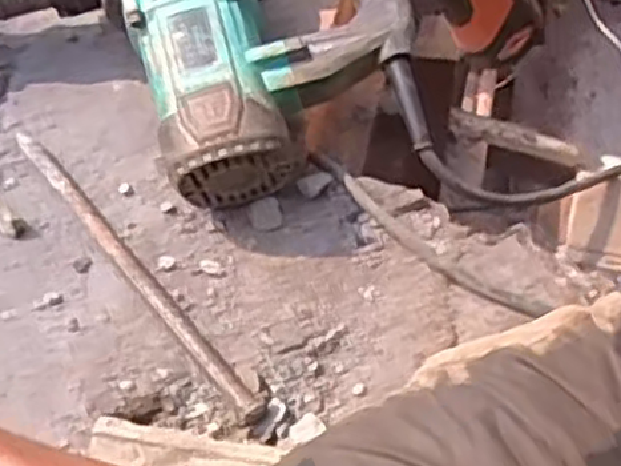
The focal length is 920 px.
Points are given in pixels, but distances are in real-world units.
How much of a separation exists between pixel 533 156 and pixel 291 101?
602mm

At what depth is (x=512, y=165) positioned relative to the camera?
1135 mm

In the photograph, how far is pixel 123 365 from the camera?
0.567m

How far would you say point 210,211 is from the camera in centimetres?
62.0

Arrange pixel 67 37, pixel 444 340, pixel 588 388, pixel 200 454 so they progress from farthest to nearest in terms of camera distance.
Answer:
1. pixel 67 37
2. pixel 444 340
3. pixel 200 454
4. pixel 588 388

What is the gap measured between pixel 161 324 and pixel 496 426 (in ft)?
0.818

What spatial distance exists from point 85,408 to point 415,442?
0.219m

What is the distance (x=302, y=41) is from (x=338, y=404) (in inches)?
9.00

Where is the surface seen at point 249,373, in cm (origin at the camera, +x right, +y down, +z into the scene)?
(-3.7, 8.6, 56.5)

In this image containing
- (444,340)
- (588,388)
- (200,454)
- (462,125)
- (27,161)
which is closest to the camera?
(588,388)

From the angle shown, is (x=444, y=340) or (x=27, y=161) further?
(x=27, y=161)

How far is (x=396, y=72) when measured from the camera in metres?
0.598

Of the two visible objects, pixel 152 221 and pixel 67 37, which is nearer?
pixel 152 221

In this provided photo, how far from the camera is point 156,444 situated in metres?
0.528

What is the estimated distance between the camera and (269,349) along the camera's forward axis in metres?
0.576

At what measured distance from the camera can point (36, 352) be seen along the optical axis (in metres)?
0.574

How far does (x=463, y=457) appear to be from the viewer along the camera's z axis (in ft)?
1.358

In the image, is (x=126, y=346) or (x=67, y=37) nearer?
(x=126, y=346)

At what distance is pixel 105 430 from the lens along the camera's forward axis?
53.4 cm

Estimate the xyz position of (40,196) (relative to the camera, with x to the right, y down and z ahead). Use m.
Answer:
(-0.182, -0.024, 0.642)

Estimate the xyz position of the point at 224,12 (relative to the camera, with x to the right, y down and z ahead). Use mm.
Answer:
(-55, -141, 601)

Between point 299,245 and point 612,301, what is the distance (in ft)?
0.718
